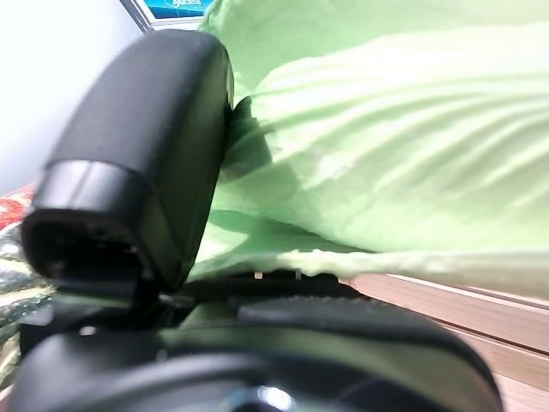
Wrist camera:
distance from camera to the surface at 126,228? About 4.4 centimeters from the camera.
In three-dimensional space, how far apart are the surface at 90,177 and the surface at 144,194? I get 0.9 centimeters.
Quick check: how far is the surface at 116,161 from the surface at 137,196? The distance is about 0.7 centimeters.
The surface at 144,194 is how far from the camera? That's 4.7 centimeters.
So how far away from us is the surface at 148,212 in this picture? Looks like 4.7 centimeters.
